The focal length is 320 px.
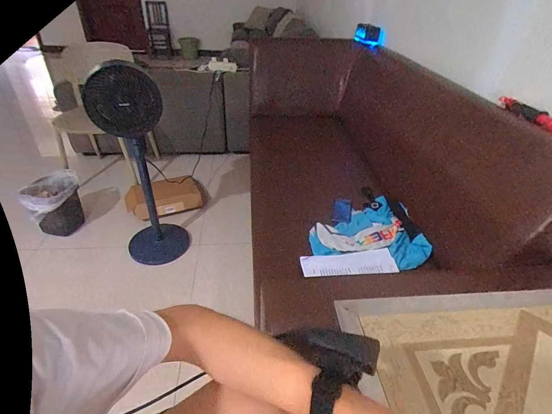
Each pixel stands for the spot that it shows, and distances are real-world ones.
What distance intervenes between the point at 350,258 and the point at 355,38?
1386mm

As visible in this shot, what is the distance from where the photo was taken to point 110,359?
0.29 meters

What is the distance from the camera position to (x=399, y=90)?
1110mm

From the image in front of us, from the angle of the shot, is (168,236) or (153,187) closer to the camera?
(168,236)

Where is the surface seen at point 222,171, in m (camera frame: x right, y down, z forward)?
(-0.349, -0.235, 2.091)

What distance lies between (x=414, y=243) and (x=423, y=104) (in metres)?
0.46

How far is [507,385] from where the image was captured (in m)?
0.47

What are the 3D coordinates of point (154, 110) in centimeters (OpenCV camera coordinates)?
(-43.2, -34.2, 113.6)

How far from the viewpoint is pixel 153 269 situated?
146.9cm

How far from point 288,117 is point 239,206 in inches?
24.17

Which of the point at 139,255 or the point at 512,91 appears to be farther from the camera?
the point at 139,255

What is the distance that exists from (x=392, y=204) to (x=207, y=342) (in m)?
1.01

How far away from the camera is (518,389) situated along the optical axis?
0.47 meters

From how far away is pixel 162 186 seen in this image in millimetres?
1862

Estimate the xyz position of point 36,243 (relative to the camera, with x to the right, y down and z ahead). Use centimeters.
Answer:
(-117.4, 17.8, 156.9)

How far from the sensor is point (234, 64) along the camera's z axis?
187.0 cm

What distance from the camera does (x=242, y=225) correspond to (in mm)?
1696

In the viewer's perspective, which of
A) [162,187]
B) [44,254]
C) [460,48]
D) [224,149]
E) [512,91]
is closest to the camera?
[512,91]

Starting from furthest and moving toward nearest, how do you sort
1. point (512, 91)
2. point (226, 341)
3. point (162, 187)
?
point (162, 187), point (512, 91), point (226, 341)

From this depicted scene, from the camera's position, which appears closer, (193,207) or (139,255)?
(139,255)

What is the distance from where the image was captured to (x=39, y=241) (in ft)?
5.14

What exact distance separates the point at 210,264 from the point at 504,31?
1401mm

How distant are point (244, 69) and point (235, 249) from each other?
1.08 m
